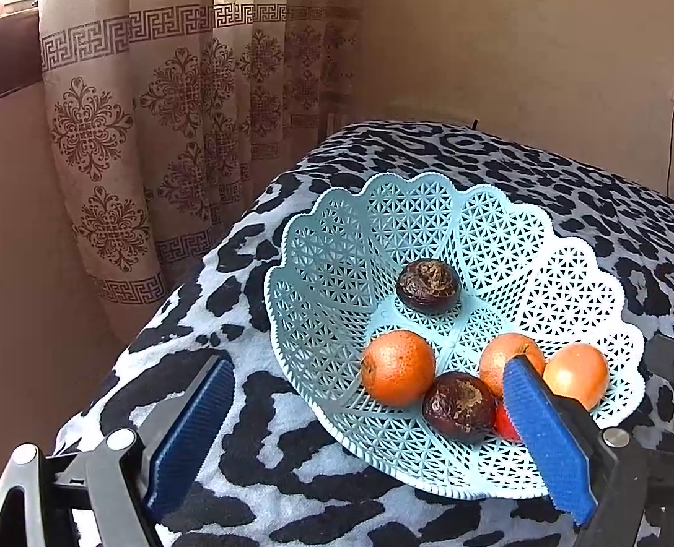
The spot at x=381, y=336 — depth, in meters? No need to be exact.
About 0.19 m from the camera.
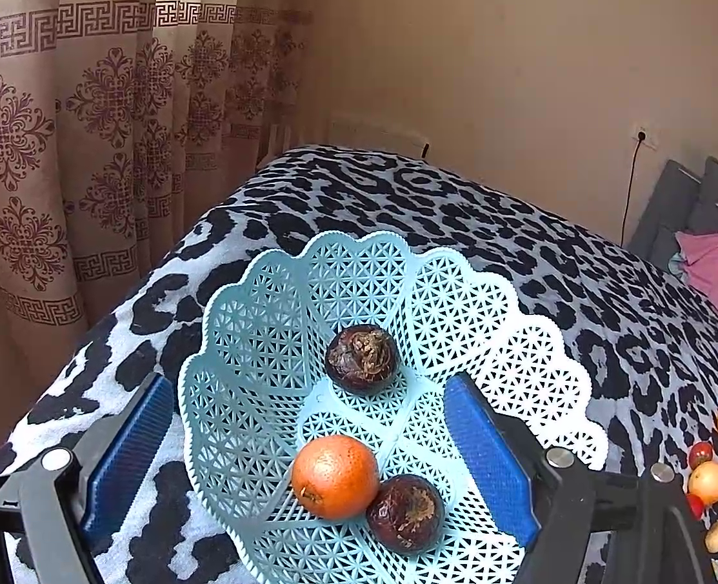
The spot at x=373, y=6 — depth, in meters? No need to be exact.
About 1.25 m from the camera.
